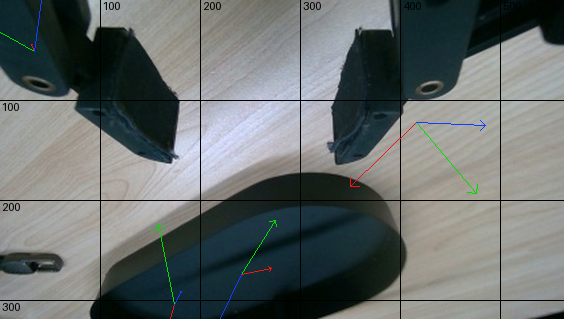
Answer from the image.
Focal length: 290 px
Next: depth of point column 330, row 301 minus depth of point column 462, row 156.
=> 7.6 centimetres
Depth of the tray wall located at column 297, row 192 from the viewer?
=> 18.4 centimetres
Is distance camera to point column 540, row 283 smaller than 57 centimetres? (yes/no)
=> yes
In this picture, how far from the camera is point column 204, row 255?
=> 25.3 centimetres
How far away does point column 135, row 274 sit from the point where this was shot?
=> 22.3 centimetres
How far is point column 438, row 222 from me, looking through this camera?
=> 23.6 centimetres
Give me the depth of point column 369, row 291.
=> 24.7 centimetres
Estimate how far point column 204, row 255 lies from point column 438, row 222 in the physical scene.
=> 20.1 centimetres
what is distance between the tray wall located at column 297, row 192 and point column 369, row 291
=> 13.0 centimetres
